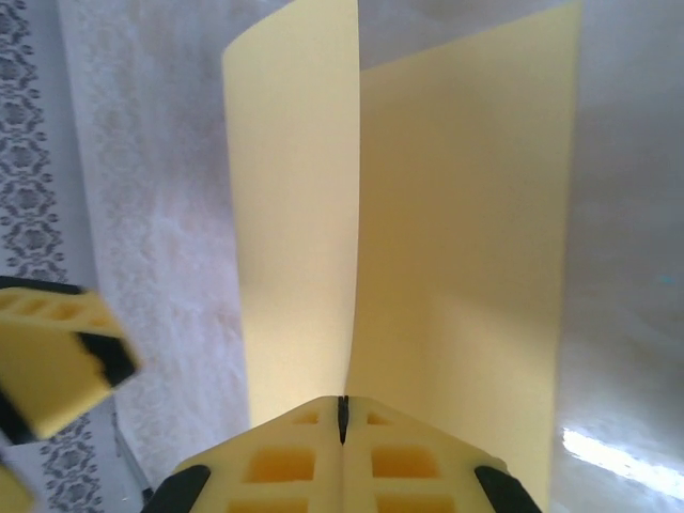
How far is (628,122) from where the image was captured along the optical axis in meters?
0.08

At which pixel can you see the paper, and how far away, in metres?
(460, 214), 0.118 metres

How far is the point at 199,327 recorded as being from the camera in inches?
11.80

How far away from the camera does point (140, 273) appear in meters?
0.42

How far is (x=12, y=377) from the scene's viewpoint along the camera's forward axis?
0.14 meters

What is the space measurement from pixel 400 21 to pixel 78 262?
2.255 feet

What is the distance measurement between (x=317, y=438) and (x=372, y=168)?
95 millimetres

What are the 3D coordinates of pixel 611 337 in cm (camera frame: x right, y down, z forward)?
(5.9, 1.7, 9.2)

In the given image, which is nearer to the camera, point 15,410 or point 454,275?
point 454,275

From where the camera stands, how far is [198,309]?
0.973ft

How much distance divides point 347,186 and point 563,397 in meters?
0.09

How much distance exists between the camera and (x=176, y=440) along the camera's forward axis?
1.299 feet

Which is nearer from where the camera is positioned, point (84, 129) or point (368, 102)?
point (368, 102)

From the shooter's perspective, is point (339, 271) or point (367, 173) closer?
point (367, 173)

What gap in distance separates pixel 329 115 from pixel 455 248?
71 mm

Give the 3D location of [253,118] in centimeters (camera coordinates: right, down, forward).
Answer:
(-4.1, -6.7, 19.6)

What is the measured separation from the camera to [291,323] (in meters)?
0.20

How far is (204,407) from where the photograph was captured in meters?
0.32
